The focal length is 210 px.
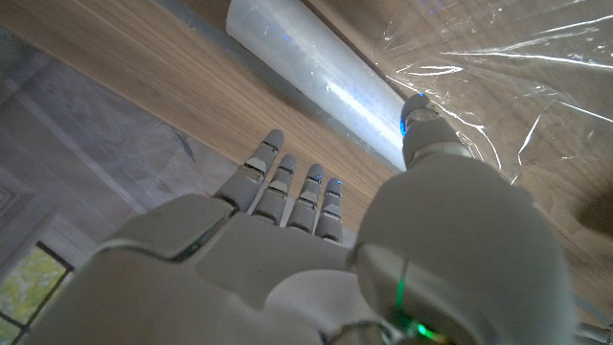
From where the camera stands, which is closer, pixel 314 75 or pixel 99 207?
pixel 314 75

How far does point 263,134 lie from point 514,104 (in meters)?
0.271

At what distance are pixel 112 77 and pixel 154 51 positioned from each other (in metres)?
0.146

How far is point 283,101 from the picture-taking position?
0.800ft

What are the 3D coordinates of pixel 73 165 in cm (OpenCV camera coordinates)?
(-36.0, -2.1, 32.3)

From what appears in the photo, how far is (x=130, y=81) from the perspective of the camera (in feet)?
1.046

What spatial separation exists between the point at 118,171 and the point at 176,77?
18.9cm

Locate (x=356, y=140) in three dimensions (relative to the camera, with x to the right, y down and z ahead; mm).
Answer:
(56, -44, 256)

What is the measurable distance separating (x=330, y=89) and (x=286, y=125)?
125mm

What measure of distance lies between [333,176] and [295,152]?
0.073 meters

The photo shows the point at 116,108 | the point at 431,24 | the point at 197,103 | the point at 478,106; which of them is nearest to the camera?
the point at 431,24

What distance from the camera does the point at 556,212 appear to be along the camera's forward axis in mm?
241

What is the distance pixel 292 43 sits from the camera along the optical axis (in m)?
0.144

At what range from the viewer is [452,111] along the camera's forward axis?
0.604 ft

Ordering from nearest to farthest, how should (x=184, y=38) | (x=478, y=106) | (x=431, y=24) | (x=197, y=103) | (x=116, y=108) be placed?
(x=431, y=24)
(x=478, y=106)
(x=184, y=38)
(x=197, y=103)
(x=116, y=108)

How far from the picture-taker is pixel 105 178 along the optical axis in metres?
0.335

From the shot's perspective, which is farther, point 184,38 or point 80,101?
point 80,101

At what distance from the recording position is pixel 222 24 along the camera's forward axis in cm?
19.0

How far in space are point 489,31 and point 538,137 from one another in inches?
4.12

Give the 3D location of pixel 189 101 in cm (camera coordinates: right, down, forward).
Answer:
(-17.6, -10.6, 30.9)

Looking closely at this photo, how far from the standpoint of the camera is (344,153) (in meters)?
0.287

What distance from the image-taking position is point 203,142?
0.407 m

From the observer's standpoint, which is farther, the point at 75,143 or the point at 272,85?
the point at 75,143
